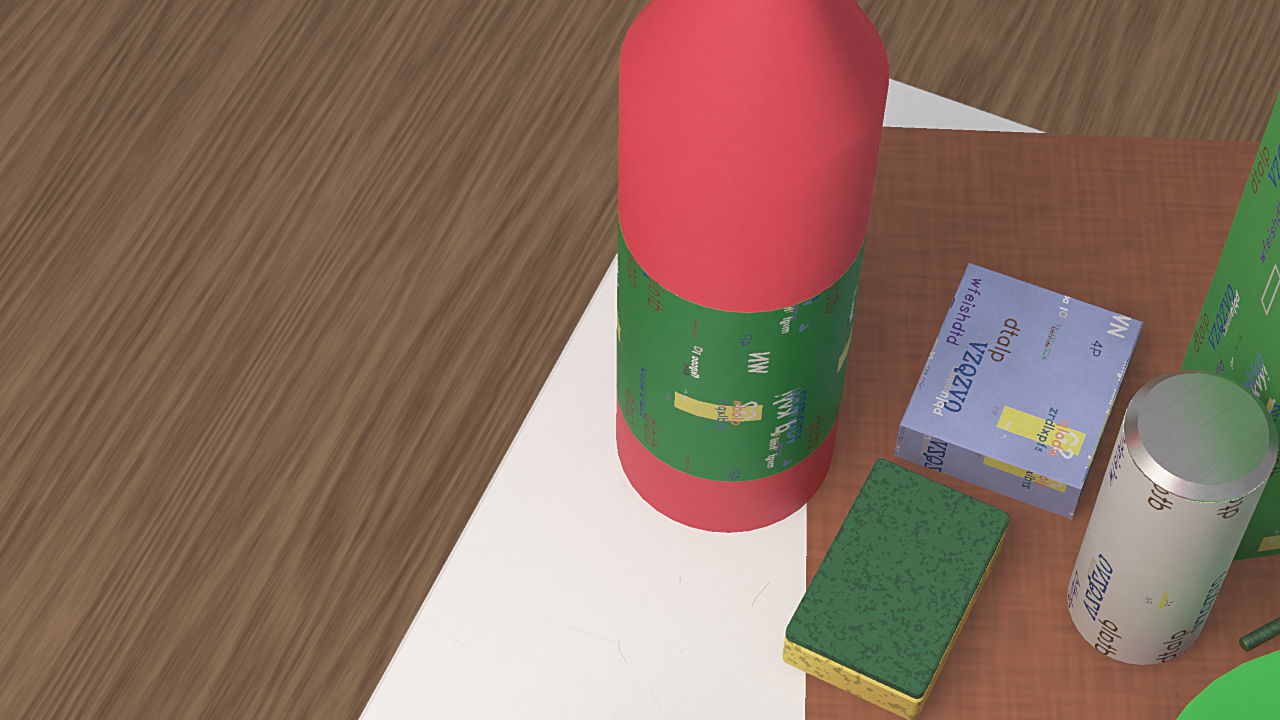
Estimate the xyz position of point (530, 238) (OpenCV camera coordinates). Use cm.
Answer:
(-8.8, -9.8, 202.2)

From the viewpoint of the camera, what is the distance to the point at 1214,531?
0.871 m

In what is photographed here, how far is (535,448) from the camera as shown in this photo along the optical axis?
1012 millimetres

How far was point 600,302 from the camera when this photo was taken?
1051 millimetres

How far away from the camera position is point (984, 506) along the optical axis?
970 millimetres

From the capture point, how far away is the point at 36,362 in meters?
1.952

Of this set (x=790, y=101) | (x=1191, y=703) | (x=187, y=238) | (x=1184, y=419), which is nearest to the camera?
(x=790, y=101)

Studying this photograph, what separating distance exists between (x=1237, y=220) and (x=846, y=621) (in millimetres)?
205

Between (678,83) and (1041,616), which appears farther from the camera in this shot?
(1041,616)

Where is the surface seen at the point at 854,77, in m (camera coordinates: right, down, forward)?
(0.068, -0.089, 0.797)

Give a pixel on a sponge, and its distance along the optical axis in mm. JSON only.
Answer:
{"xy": [895, 588], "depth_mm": 950}

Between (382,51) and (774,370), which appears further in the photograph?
(382,51)

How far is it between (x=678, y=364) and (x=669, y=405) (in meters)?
0.031

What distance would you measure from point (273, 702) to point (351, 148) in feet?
1.638

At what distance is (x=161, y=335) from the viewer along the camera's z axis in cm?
196.7

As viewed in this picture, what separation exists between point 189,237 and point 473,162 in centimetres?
23.8

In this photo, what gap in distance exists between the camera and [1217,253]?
1068mm

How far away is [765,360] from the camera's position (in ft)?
2.913
